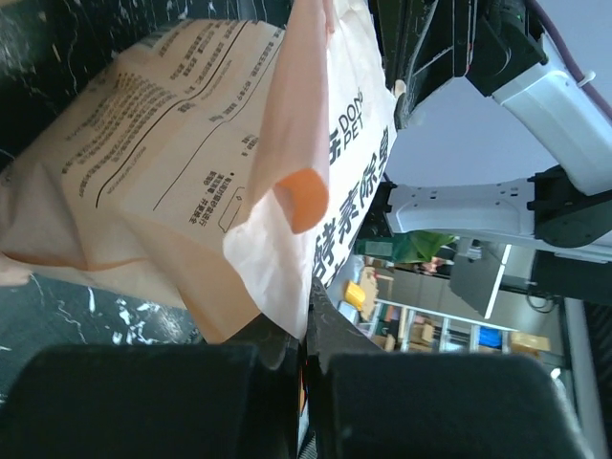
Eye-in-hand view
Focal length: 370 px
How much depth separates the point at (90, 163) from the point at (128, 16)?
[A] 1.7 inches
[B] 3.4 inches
B
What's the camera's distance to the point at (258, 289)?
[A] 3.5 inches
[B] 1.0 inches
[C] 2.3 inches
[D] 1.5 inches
A
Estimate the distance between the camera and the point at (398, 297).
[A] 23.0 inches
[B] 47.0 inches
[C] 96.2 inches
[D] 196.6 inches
D
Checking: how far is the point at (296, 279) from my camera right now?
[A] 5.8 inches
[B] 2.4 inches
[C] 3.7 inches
C
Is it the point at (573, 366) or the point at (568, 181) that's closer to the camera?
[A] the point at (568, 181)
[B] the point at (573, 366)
A
